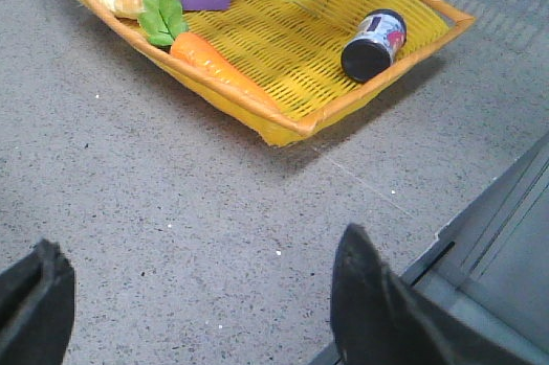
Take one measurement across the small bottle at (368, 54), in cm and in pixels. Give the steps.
Real size ≈ 8.4 cm
Opposite edges: (352, 79), (396, 12)
Apparent size = √((396 − 352)² + (79 − 12)²) = 80 px
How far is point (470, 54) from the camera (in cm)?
58.5
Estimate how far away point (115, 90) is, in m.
0.487
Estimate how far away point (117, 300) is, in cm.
32.7
